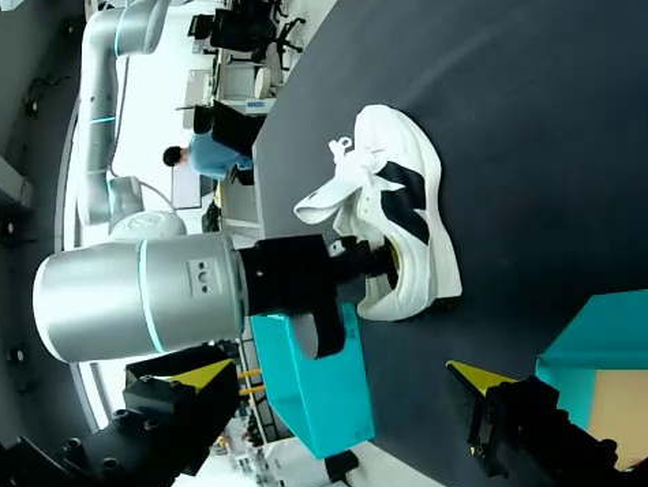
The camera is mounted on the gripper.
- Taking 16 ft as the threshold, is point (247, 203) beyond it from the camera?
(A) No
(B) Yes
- (A) No
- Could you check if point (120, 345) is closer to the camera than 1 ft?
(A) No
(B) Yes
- (B) Yes
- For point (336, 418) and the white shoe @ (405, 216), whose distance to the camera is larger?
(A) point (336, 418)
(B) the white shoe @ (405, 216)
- (A) point (336, 418)
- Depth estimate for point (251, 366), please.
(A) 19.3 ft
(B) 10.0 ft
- (B) 10.0 ft
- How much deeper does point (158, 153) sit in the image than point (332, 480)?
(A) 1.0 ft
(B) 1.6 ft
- (B) 1.6 ft
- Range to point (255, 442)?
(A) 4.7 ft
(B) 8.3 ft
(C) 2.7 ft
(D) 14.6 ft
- (B) 8.3 ft
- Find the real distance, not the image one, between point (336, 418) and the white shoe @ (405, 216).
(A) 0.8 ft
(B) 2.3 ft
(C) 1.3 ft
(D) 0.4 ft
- (C) 1.3 ft
